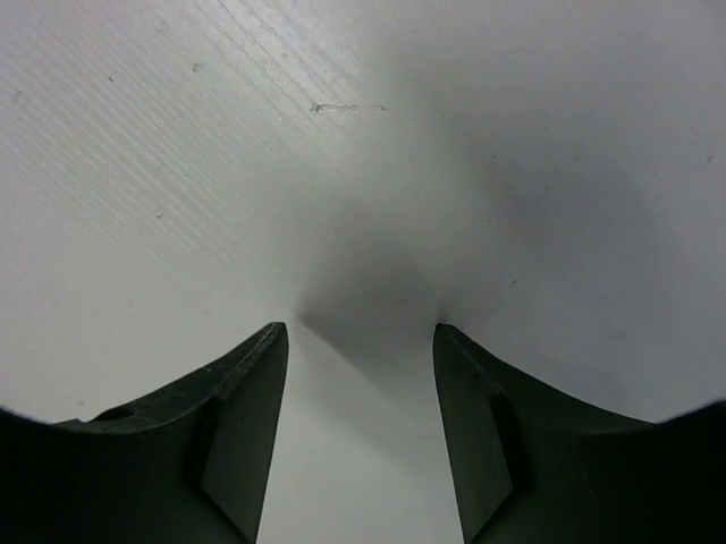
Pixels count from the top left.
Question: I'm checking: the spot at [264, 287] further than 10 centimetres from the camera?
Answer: yep

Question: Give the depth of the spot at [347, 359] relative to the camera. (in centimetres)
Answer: 16.4

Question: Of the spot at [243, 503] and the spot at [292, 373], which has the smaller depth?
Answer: spot at [243, 503]

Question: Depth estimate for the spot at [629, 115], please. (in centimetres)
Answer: 10.4

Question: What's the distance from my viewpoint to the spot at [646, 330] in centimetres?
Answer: 13.1

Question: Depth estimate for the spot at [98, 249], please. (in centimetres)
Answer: 16.3

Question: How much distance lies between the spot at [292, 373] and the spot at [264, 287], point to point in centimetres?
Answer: 4.0

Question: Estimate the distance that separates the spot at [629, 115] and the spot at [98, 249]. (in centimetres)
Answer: 17.2

